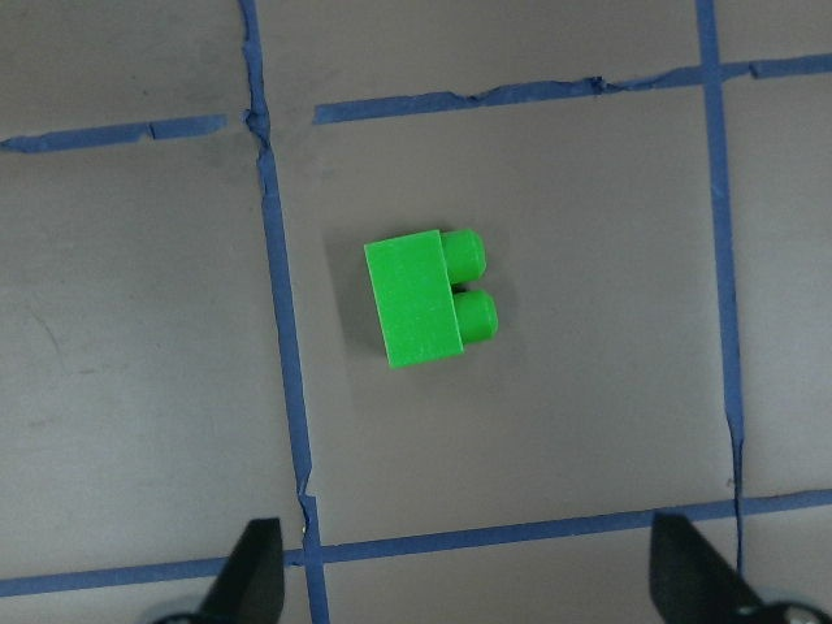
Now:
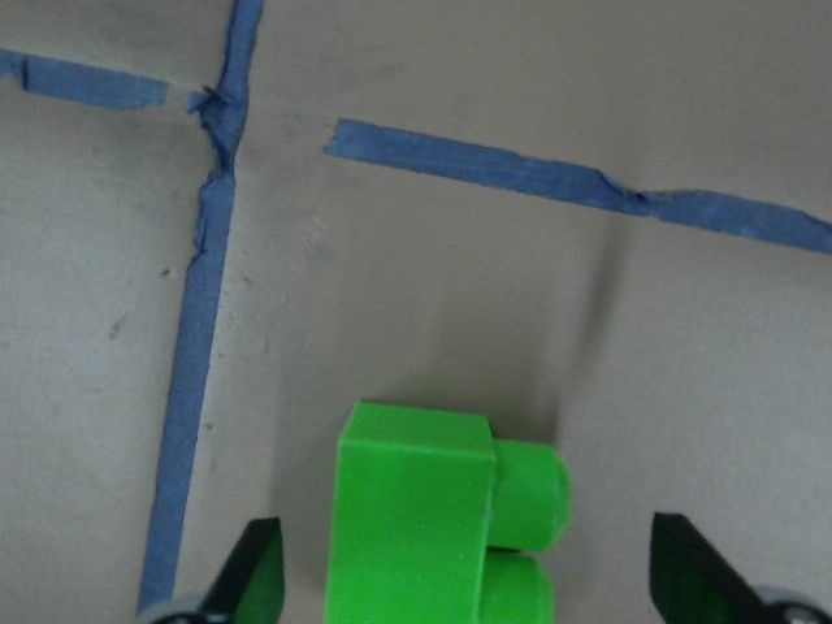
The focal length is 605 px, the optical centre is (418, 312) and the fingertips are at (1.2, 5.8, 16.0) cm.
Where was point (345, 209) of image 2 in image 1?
[332, 149]
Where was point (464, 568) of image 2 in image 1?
[441, 286]
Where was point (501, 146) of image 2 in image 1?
[398, 94]
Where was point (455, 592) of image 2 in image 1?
[441, 300]
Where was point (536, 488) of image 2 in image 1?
[464, 244]
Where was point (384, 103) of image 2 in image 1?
[334, 91]
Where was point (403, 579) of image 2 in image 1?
[415, 303]
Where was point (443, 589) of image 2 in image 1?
[435, 300]
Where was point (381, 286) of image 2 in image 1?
[362, 181]
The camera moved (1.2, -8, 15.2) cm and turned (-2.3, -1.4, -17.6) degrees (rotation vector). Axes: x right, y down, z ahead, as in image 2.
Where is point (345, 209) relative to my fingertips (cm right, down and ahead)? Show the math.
In image 1: (332, 149)
Lens distortion: small
Corrected for the turn = (332, 149) rotated by (2.3, 1.4, 17.6) degrees = (403, 107)
Shift in y = 107 − 209 = -102 px
Pixels from centre = 107 − 312 = -205 px
Depth = (focal length × move down − pixels from centre × move ahead) / shift = (605 × (-8) − (-205) × 15.2) / (-102) = (-4840 − (-3116)) / (-102) = -1724 / (-102) = 16.9 cm
Right of the camera = (x − centre x) × depth / focal length = (345 − 418) × 16.9 / 605 = -2.0 cm
Down from the camera = (y − centre y) × depth / focal length = (209 − 312) × 16.9 / 605 = -2.9 cm
Offset = (right, down, depth) − fingertips = (-2.0, -2.9, 16.9) − (1.2, 5.8, 16.0) = (-3.2, -8.7, 0.9) cm
Would the fingertips close on that exact spot? no
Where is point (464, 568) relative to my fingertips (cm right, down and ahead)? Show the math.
In image 1: (441, 286)
Lens distortion: small
Corrected for the turn = (441, 286) rotated by (2.3, 1.4, 17.6) degrees = (466, 272)
Shift in y = 272 − 568 = -296 px
Pixels from centre = 272 − 312 = -40 px
Depth = (focal length × move down − pixels from centre × move ahead) / shift = (605 × (-8) − (-40) × 15.2) / (-296) = (-4840 − (-608)) / (-296) = -4232 / (-296) = 14.3 cm
Right of the camera = (x − centre x) × depth / focal length = (464 − 418) × 14.3 / 605 = 1.1 cm
Down from the camera = (y − centre y) × depth / focal length = (568 − 312) × 14.3 / 605 = 6.1 cm
Offset = (right, down, depth) − fingertips = (1.1, 6.1, 14.3) − (1.2, 5.8, 16.0) = (-0.1, 0.3, -1.7) cm
Would the fingertips close on that exact spot? yes
